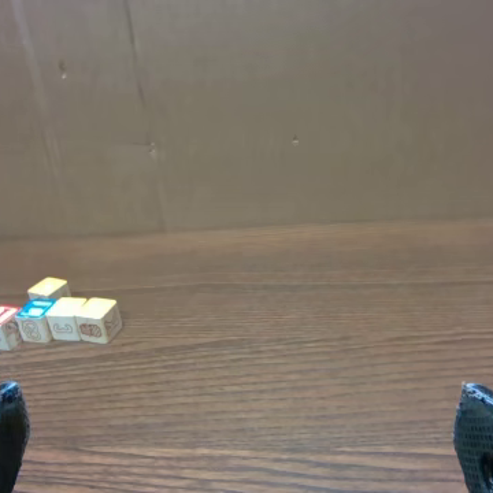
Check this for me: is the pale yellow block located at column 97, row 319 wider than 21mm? Yes.
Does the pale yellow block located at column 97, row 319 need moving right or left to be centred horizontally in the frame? Right.
